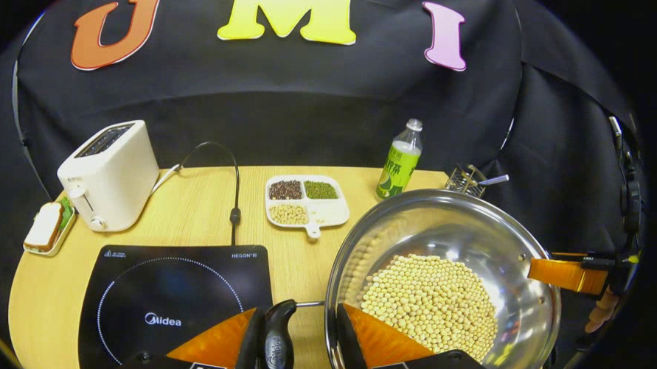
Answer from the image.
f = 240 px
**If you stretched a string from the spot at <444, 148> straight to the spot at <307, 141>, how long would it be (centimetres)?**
44.5 cm

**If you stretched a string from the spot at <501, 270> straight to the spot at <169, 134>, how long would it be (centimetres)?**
76.0 cm

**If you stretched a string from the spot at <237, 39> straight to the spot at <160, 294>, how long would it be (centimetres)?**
61.9 cm

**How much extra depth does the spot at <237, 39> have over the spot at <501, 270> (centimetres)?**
23.8 cm

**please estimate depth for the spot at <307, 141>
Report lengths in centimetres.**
66.8 cm

